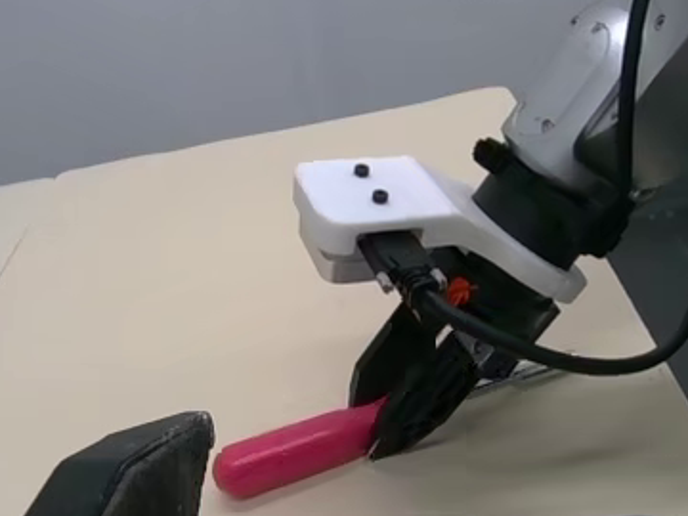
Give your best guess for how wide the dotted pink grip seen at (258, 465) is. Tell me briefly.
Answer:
roughly 22 mm
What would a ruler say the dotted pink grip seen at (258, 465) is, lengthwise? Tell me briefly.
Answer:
70 mm end to end.
